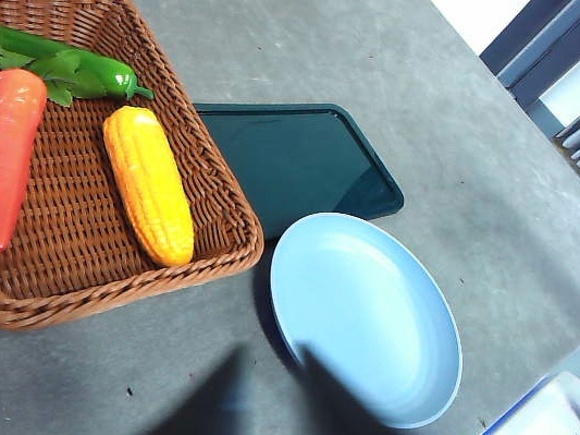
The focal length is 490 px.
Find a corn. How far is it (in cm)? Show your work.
Location: (147, 184)
Edges: (121, 196), (181, 176)
Size in pixels = √((181 − 121)² + (196 − 176)²) = 63 px
Real size ≈ 4.5 cm
Distance = focal length × real size ÷ size in pixels = 490 × 4.5 ÷ 63 = 35.0 cm
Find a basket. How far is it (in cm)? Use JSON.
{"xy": [212, 170], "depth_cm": 38.3}
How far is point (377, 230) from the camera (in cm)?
49.8
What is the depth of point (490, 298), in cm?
57.0
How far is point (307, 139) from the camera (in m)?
0.56
